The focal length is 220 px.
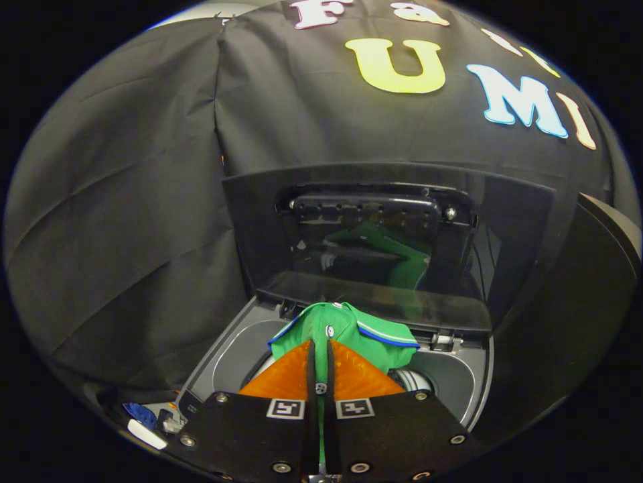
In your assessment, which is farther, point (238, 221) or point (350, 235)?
point (238, 221)

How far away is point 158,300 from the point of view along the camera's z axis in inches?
20.75

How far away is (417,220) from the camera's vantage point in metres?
0.186

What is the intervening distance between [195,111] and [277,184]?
61.7cm

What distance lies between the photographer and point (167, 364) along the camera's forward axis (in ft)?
1.772

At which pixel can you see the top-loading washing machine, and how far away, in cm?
[232,359], 26.6 cm

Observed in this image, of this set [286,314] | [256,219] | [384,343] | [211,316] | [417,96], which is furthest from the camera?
[211,316]

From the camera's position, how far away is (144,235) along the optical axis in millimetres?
481

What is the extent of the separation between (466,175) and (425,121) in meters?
0.557

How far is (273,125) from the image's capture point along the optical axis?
0.591 metres

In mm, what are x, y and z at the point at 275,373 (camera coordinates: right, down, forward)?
(-24, 77, 92)

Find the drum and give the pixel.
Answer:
(416, 381)

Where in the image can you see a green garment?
(353, 332)

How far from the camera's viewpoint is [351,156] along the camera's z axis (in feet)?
2.067

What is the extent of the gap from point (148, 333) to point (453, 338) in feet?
2.720

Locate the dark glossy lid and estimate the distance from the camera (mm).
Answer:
[386,241], 216 mm

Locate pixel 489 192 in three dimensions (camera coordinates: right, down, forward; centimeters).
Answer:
(14.8, -5.2, 14.8)

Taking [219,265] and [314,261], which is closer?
[314,261]

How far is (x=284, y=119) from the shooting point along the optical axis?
58.5 cm

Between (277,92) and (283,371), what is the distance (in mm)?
777

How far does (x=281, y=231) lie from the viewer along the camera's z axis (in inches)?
10.31
